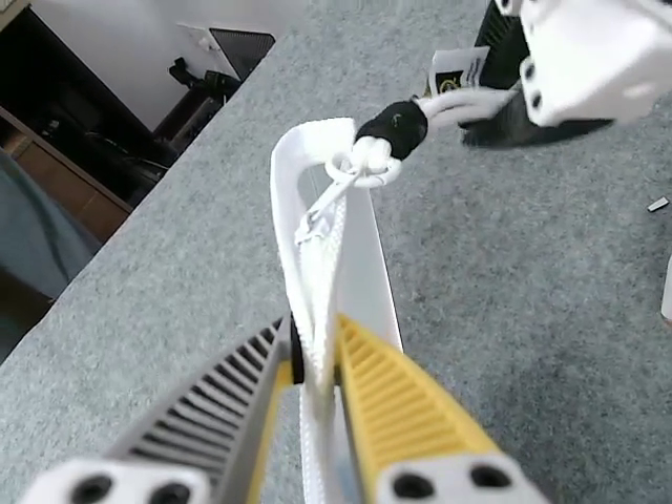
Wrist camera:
What depth does the camera see the spot at pixel <105, 49> at (cm)? Answer in JSON. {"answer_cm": 163.7}
Is the spot at pixel <146, 118> less than 300 centimetres out from the lens? Answer in JSON. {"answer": true}
Tell me: the spot at pixel <663, 38> or the spot at pixel <92, 480>, which is nearer the camera? Answer in JSON. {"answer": "spot at pixel <92, 480>"}
